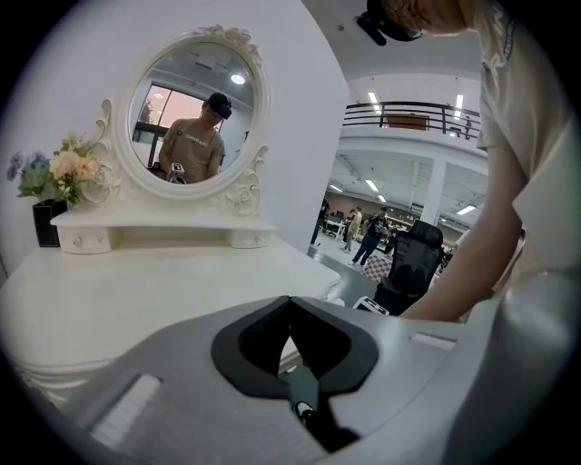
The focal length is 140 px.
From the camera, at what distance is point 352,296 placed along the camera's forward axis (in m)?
1.878

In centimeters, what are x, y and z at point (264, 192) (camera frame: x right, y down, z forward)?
(-12.9, -18.5, 66.1)

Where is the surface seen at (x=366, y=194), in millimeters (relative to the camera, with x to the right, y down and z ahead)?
(3064, -1402, 5069)

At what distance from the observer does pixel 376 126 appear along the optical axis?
226.8 cm

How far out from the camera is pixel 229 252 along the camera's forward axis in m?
0.454

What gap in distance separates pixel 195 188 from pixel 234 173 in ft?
0.519

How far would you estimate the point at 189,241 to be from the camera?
1.387 ft

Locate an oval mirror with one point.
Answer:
(196, 113)

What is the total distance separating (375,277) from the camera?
2.671m

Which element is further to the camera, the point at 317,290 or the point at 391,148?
the point at 391,148

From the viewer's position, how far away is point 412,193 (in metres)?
3.966

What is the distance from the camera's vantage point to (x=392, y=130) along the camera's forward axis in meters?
2.051

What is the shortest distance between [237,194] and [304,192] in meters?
0.479

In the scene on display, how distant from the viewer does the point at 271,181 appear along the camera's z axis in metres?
0.668

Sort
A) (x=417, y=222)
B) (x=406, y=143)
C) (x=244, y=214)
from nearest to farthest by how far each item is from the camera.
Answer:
1. (x=244, y=214)
2. (x=417, y=222)
3. (x=406, y=143)

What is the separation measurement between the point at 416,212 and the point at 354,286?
4.771 meters

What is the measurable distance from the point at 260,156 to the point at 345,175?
15.945ft

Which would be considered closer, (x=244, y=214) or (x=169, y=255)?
(x=169, y=255)

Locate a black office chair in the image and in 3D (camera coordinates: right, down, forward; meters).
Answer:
(413, 258), at (1.110, 0.263, 0.983)
